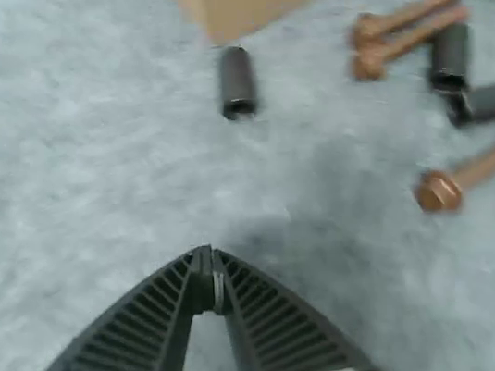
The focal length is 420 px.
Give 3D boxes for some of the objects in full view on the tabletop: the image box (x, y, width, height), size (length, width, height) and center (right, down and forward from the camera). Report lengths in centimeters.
- black cylindrical tube: [429, 23, 40, 70], [3.5, 1.8, 1.7], [10.0, -6.3, 21.2] cm
- black cylindrical tube: [219, 47, 38, 73], [3.3, 1.7, 1.6], [-0.5, -5.1, 21.3] cm
- copper bolt: [353, 6, 116, 74], [7.3, 1.5, 1.6], [8.7, -7.4, 21.9] cm

